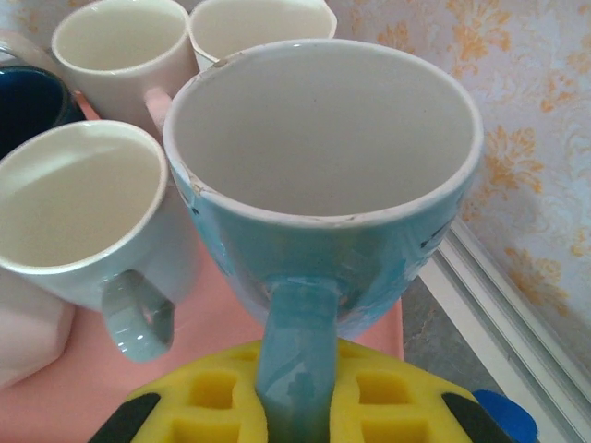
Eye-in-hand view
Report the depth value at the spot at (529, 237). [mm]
261 mm

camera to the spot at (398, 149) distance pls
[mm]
122 mm

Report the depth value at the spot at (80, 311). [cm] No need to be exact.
23 cm

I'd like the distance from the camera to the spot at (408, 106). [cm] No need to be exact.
11 cm

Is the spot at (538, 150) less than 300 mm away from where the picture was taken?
yes

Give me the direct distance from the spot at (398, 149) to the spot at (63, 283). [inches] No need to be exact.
5 in

